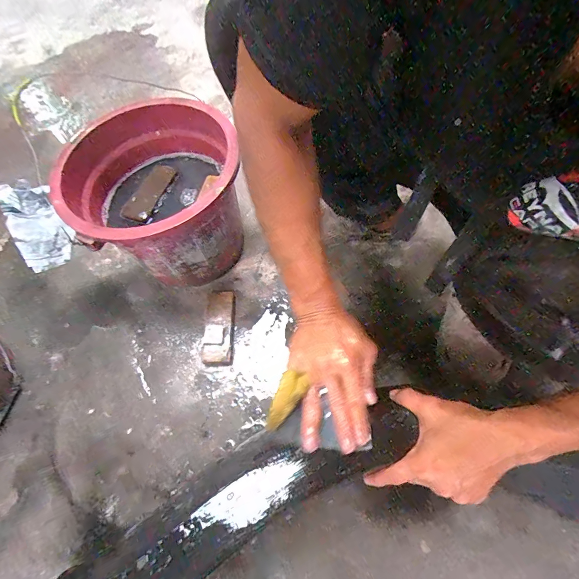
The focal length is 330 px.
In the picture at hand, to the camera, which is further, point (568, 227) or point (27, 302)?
point (27, 302)

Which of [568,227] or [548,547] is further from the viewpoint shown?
[548,547]

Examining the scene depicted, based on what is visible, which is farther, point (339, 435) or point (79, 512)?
point (79, 512)

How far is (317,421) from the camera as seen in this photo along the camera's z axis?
13.50 inches

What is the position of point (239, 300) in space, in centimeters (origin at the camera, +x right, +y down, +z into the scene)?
(-9.4, 2.1, 62.1)

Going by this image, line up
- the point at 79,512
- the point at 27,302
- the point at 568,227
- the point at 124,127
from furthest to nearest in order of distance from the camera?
the point at 27,302
the point at 124,127
the point at 79,512
the point at 568,227

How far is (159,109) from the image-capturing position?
0.565 metres

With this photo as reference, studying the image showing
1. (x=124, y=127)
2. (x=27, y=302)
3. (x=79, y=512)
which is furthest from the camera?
(x=27, y=302)

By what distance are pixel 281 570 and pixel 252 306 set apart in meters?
0.394

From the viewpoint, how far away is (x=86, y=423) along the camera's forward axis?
1.821ft

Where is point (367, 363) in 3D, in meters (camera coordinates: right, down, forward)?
(0.088, 0.084, 0.371)

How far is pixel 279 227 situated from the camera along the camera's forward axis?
13.96 inches

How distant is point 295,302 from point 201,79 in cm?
89.5

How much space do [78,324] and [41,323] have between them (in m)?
0.076

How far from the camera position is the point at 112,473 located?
20.39 inches

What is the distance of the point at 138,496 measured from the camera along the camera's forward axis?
49.4 cm

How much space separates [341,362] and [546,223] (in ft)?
0.716

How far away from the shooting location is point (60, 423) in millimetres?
558

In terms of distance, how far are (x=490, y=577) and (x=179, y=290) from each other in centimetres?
64.7

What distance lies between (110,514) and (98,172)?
0.572 m

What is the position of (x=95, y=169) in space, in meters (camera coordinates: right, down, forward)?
(-0.353, -0.217, 0.611)

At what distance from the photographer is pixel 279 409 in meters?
0.341

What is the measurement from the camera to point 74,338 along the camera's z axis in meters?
0.620
